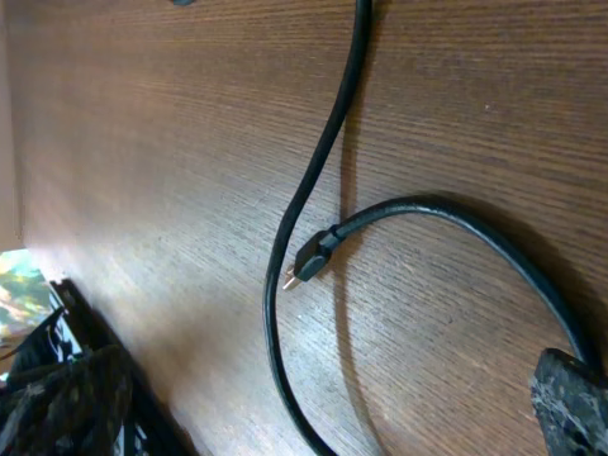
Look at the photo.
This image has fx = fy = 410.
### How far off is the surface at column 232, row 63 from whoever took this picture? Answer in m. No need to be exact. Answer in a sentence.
The z-distance from the camera to the surface at column 232, row 63 is 0.22m.

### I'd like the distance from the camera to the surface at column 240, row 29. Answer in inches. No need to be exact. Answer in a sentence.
Relative to the camera, the surface at column 240, row 29 sits at a depth of 8in.

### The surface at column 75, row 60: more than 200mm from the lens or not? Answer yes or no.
Yes

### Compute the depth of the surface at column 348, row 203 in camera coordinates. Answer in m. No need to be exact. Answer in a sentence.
The surface at column 348, row 203 sits 0.17m from the camera.

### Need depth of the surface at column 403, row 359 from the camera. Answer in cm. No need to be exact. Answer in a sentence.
From the viewpoint of this photo, the surface at column 403, row 359 is 15cm away.

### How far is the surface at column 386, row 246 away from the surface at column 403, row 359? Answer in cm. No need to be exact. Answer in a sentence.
In the real scene, the surface at column 386, row 246 and the surface at column 403, row 359 are separated by 4cm, point to point.

